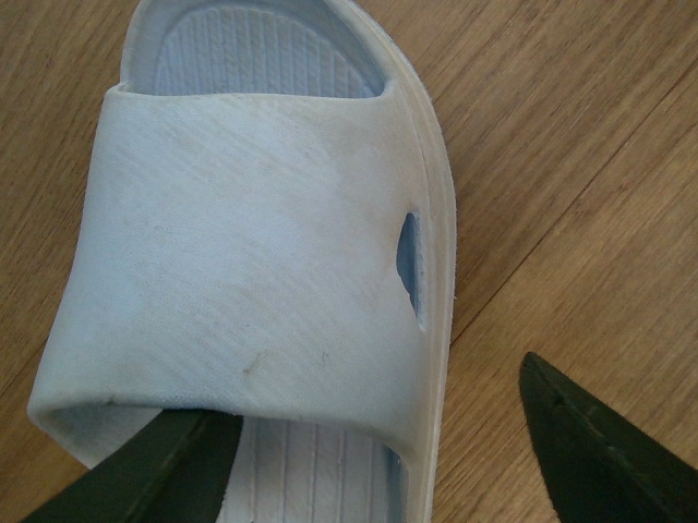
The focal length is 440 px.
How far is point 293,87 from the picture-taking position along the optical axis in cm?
10.5

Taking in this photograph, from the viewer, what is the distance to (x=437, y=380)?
0.12 meters

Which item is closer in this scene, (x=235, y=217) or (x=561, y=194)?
(x=235, y=217)

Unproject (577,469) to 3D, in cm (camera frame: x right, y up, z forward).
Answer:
(3.5, -3.1, 6.6)

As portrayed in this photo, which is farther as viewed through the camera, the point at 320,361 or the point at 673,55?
the point at 673,55

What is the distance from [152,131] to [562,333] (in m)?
0.12

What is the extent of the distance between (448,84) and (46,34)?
0.14 metres

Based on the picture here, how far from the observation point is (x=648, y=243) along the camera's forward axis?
0.13 meters

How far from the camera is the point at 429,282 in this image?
11.4cm

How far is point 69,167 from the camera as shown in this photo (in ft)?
0.48

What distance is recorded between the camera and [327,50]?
0.339 feet

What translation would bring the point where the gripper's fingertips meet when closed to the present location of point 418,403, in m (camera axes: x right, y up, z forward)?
(0.007, -0.006, -0.009)

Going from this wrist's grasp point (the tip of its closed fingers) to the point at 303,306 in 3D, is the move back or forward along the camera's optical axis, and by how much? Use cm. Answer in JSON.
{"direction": "back", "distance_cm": 2.3}

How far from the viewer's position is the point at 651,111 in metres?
0.13

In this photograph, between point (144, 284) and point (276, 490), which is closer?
point (144, 284)

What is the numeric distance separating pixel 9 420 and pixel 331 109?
15.8 cm

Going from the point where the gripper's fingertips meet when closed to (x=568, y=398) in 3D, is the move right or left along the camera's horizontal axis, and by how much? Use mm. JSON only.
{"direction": "right", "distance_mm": 32}

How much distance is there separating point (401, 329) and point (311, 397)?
0.02 metres

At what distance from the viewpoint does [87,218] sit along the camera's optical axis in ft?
0.29

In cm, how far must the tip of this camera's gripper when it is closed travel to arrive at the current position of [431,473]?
5.1

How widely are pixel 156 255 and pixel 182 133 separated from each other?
2.5 cm

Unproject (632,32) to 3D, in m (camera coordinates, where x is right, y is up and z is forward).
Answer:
(0.084, 0.070, 0.129)

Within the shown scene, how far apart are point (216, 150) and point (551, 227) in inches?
3.91

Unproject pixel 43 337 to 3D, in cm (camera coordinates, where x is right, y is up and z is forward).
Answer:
(-10.7, -2.5, 15.0)

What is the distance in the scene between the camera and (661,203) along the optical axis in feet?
0.42
